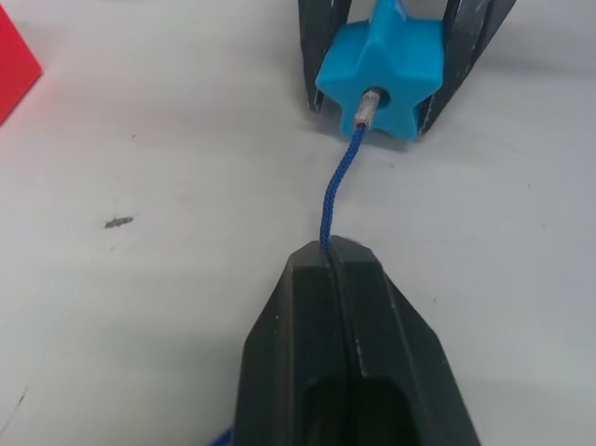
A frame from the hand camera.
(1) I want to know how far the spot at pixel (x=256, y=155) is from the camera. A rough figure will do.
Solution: 122 mm
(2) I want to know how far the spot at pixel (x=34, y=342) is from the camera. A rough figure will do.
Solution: 95 mm
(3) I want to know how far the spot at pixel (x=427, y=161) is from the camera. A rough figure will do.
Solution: 123 mm
